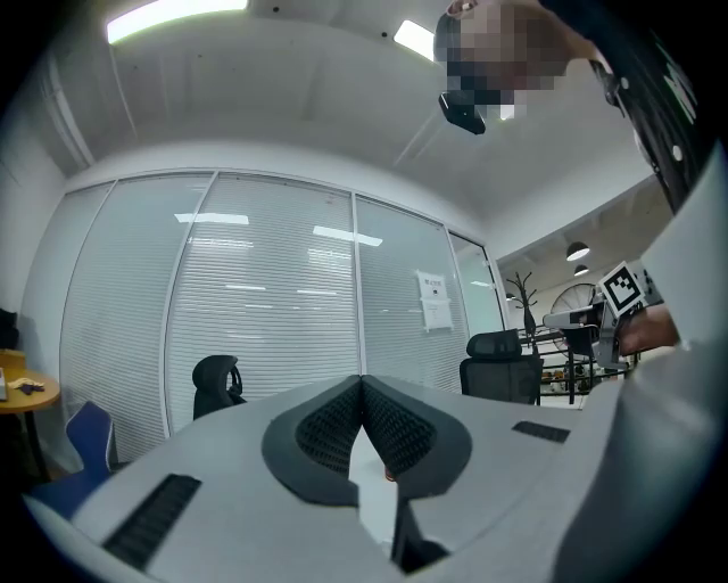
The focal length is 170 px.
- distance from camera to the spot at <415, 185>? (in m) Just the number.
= 1.77
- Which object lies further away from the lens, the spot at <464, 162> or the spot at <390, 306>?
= spot at <464, 162>
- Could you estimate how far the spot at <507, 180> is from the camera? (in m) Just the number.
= 1.86
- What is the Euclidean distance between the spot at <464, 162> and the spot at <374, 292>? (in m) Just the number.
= 2.57
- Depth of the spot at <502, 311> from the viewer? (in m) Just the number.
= 1.87
